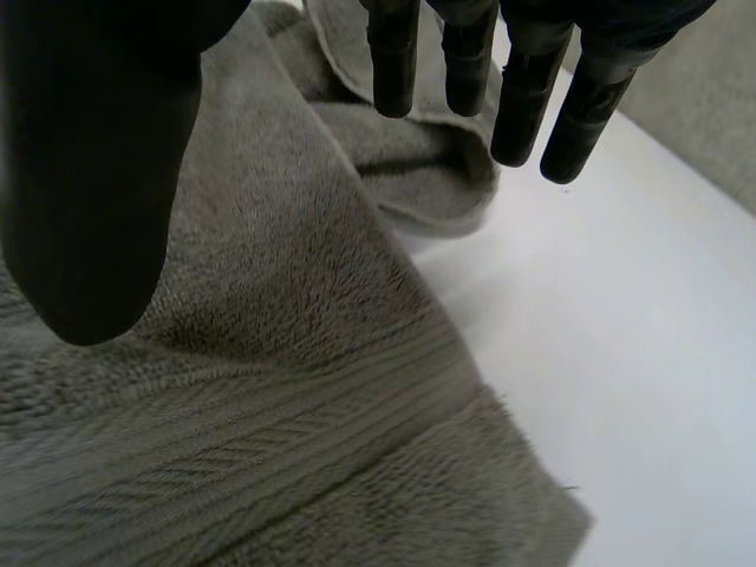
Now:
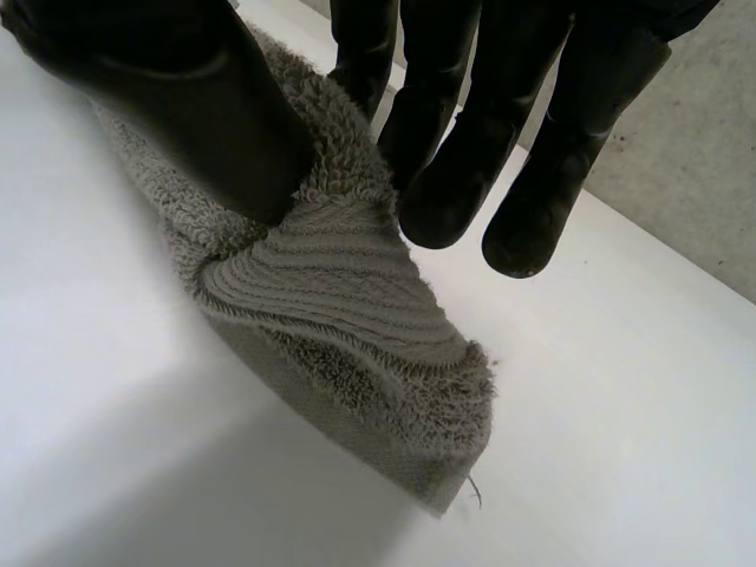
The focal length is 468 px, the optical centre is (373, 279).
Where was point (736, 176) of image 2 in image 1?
out of view
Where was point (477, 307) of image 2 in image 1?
[598, 360]
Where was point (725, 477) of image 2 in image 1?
out of view
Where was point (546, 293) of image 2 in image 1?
[678, 343]
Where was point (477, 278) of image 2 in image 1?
[600, 321]
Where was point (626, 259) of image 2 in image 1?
out of view
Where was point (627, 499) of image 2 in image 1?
out of view
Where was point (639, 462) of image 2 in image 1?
out of view
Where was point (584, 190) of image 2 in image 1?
[732, 202]
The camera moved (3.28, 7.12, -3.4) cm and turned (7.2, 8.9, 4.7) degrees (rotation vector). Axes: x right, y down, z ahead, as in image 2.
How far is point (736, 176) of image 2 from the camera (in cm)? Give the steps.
Same point in image 1: out of view, so can't triangulate
Estimated depth: about 53.2 cm
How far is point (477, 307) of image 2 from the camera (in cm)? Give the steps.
Same point in image 1: (598, 360)
Lens distortion: small
Corrected for the turn = (598, 360) rotated by (-7.2, -8.9, -4.7) degrees = (527, 400)
Parallax in y = 400 - 307 = 93 px
Pixels from centre = 400 - 279 = 121 px
Depth = (focal length * move down - pixels from centre * move ahead) / parallax = (468 * 7.12 - 121 * (-3.4)) / 93 = (3332.16 - (-411.4)) / 93 = 3743.56 / 93 = 40.3 cm
